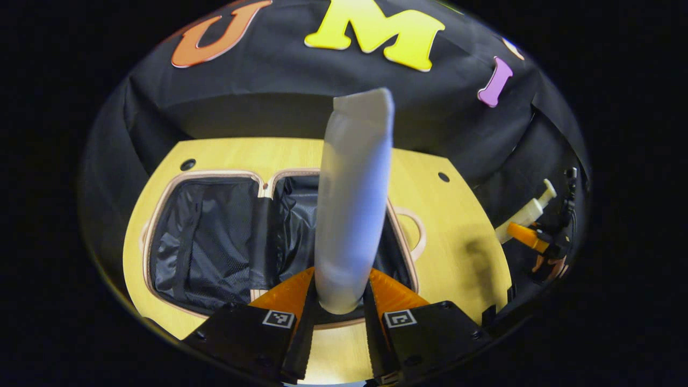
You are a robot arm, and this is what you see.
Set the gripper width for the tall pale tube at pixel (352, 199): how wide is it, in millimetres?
around 35 millimetres
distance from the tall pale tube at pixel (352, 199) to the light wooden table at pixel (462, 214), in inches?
around 20.1 inches
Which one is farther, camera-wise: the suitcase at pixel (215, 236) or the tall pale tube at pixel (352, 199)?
the suitcase
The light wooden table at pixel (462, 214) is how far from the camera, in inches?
around 16.9 inches
